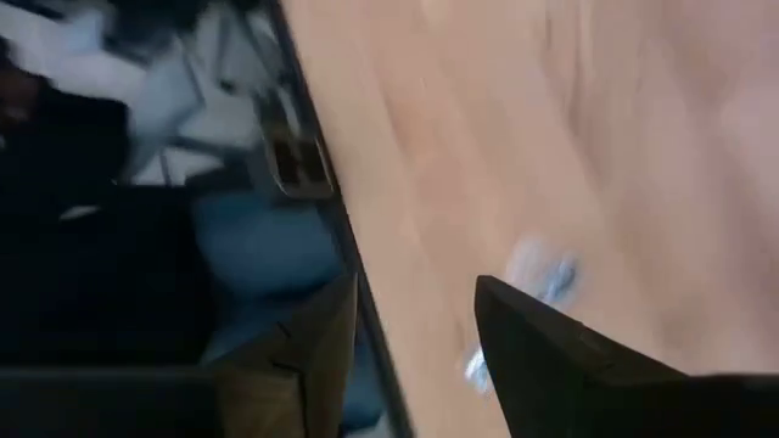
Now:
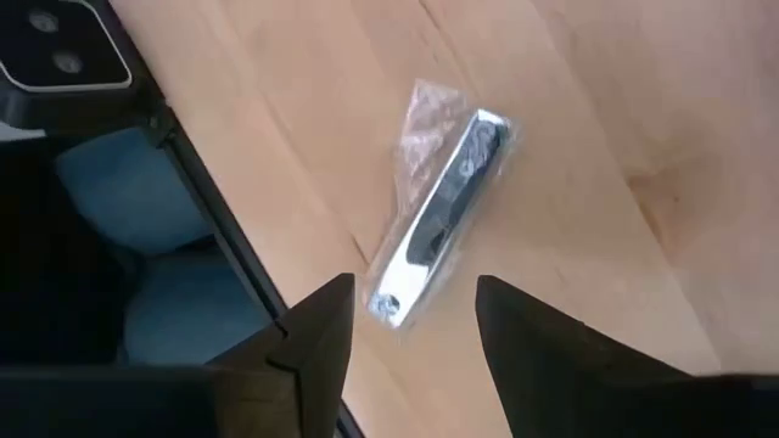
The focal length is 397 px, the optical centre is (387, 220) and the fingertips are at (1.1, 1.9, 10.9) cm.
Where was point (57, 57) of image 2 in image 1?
[299, 173]
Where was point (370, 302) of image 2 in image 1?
[466, 370]
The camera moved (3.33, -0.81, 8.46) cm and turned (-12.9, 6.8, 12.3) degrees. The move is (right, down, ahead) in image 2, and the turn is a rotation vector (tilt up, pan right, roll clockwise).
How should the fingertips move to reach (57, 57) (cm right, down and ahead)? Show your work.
Same point in image 1: (299, 173)
Lens distortion: small
Without the rotation = (299, 173) rotated by (12.9, -6.8, -12.3) degrees = (223, 103)
Shift in x = 223 - 57 = 166 px
Pixels from centre = 223 - 387 = -164 px
Depth = (focal length * move right - pixels from centre * move ahead) / shift = (397 * 3.33 - (-164) * 8.46) / 166 = (1322.01 - (-1387.44)) / 166 = 2709.45 / 166 = 16.3 cm
Right of the camera: about -13.7 cm
Down from the camera: about -6.8 cm
From the fingertips = (right, down, depth) - fingertips = (-13.7, -6.8, 16.3) - (1.1, 1.9, 10.9) = (-14.8, -8.7, 5.4) cm
Would the fingertips close on that exact spot? no
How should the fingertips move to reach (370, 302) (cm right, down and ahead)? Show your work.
Same point in image 1: (466, 370)
Lens distortion: small
Without the rotation = (466, 370) rotated by (12.9, -6.8, -12.3) degrees = (434, 259)
Shift in x = 434 - 370 = 64 px
Pixels from centre = 434 - 387 = 47 px
Depth = (focal length * move right - pixels from centre * move ahead) / shift = (397 * 3.33 - 47 * 8.46) / 64 = (1322.01 - 397.62) / 64 = 924.39 / 64 = 14.4 cm
Right of the camera = (x - centre x) * depth / focal length = (370 - 387) * 14.4 / 397 = -0.6 cm
Down from the camera = (y - centre y) * depth / focal length = (302 - 220) * 14.4 / 397 = 3.0 cm
From the fingertips = (right, down, depth) - fingertips = (-0.6, 3.0, 14.4) - (1.1, 1.9, 10.9) = (-1.7, 1.1, 3.5) cm
Would the fingertips close on that exact spot? no
